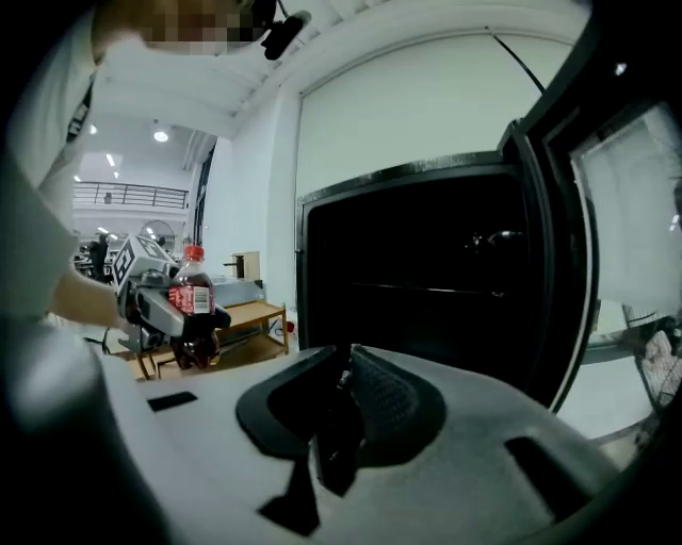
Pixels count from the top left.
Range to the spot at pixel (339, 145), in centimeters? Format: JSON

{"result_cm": 94.2}

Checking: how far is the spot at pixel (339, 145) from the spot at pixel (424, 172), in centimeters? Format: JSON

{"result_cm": 106.5}

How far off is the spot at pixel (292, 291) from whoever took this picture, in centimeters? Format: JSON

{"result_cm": 123.1}

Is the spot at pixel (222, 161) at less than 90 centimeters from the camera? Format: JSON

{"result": false}

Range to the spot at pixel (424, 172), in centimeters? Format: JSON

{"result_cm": 17.7}

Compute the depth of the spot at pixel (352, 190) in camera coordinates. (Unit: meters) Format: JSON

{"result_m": 0.242}

